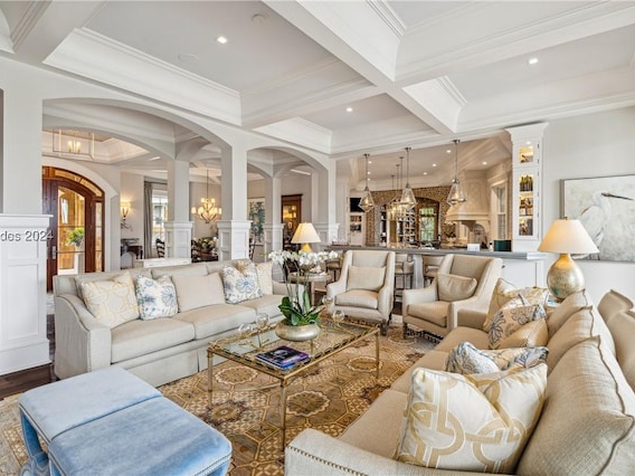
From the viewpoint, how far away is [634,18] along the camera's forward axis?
2.55 metres

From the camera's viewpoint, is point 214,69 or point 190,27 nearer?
point 190,27

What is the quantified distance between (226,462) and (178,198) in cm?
567

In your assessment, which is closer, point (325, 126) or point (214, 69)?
point (214, 69)

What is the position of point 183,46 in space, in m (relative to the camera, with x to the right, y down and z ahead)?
(-1.36, -1.95, 3.65)

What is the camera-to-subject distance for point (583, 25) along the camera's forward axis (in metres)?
2.66

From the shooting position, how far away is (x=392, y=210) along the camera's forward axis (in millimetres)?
10948

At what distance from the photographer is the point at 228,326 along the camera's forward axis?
11.2 ft

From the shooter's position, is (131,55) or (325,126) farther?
(325,126)

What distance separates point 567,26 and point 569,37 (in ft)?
0.49

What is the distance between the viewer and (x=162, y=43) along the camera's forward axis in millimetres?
3582

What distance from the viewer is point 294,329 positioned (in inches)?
102

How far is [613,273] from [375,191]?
27.7ft

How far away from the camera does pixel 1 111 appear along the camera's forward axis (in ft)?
10.7

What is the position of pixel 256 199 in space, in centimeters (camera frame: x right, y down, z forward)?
(-190, -120, 1116)

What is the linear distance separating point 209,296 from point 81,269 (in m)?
5.59

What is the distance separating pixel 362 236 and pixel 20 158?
10.2 m

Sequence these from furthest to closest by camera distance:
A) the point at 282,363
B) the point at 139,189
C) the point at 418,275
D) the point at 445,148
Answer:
the point at 139,189 → the point at 445,148 → the point at 418,275 → the point at 282,363

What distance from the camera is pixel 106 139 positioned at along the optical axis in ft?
24.9

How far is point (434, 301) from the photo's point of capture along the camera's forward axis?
13.3 feet

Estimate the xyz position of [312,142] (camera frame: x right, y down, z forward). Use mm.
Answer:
(-85, -1728, 6433)

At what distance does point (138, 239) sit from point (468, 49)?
8992mm

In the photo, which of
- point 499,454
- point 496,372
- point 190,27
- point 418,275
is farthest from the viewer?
point 418,275
